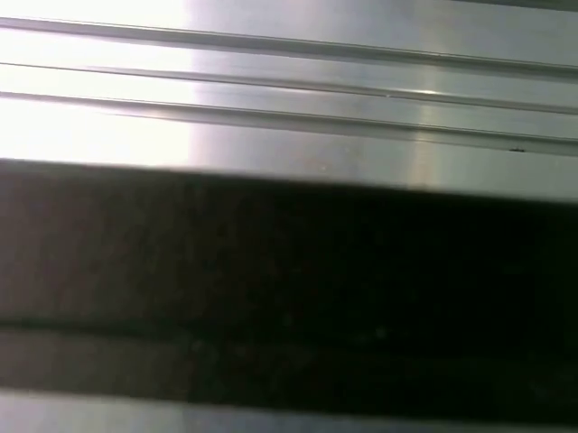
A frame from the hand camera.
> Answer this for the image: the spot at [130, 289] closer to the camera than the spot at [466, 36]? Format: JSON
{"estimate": true}
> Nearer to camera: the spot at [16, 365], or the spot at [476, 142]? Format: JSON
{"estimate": "spot at [16, 365]"}
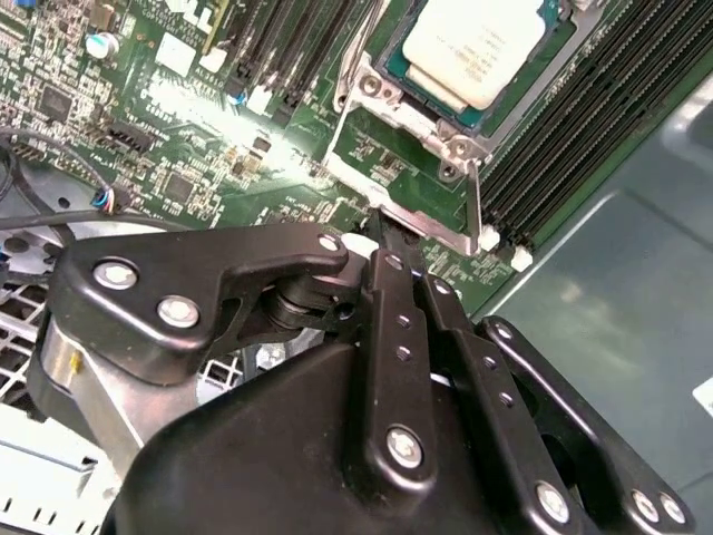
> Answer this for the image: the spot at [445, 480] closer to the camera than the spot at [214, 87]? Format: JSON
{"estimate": true}
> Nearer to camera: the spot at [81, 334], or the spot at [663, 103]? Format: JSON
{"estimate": "spot at [81, 334]"}
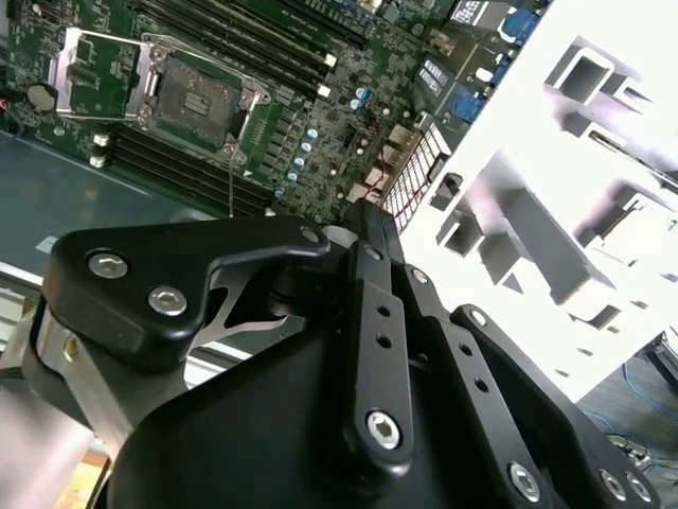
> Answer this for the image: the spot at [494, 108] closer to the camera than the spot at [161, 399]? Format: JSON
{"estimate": false}
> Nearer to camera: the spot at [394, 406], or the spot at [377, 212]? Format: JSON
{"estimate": "spot at [394, 406]"}
